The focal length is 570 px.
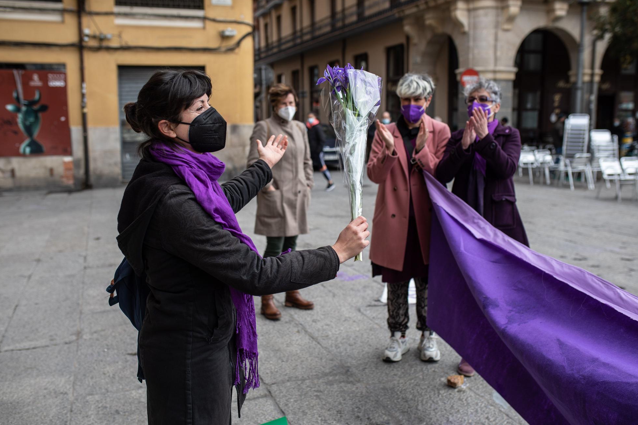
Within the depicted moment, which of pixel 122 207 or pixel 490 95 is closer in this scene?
pixel 122 207

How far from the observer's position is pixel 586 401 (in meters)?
1.90

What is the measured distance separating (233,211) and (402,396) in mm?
1740

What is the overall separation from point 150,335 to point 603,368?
5.00 feet

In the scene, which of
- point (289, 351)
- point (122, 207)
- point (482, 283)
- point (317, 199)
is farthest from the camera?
point (317, 199)

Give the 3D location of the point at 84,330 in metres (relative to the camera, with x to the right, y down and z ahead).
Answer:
(-1.79, 0.90, 4.37)

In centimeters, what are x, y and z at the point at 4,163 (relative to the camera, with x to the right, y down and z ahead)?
(-721, -112, 1313)

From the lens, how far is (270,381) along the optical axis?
349 cm

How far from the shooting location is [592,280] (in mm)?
2340

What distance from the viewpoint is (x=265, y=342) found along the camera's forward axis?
408 cm

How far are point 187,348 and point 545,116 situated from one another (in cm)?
2086

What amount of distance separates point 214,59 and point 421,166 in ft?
39.5

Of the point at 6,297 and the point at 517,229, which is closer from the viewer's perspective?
the point at 517,229

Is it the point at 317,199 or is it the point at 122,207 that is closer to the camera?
the point at 122,207

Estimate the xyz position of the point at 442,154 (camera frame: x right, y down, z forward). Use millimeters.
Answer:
(778, -365, 3608)

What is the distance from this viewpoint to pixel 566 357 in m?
2.03

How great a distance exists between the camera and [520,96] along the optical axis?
20.4m

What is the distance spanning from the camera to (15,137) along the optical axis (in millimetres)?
13150

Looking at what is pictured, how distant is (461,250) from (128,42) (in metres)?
12.9

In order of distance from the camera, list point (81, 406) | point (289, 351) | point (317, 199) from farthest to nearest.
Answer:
1. point (317, 199)
2. point (289, 351)
3. point (81, 406)

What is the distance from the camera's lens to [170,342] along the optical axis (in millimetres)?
1915

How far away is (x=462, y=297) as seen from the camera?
3063mm

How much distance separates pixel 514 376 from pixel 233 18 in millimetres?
13514
